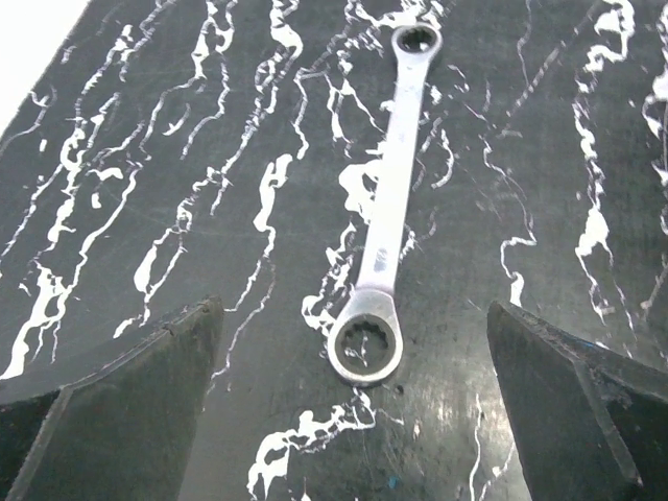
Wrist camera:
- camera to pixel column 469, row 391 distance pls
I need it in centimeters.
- Roughly 20.1 centimeters from the viewpoint.
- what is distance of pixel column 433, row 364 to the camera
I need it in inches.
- Its depth is about 8.2 inches.
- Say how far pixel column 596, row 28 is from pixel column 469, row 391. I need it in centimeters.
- Roughly 24.7 centimeters.
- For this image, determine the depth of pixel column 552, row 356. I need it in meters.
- Depth: 0.097 meters.
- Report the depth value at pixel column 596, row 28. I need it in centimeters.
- Roughly 28.0 centimeters from the viewpoint.
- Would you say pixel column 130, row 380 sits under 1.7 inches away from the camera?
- Nope.
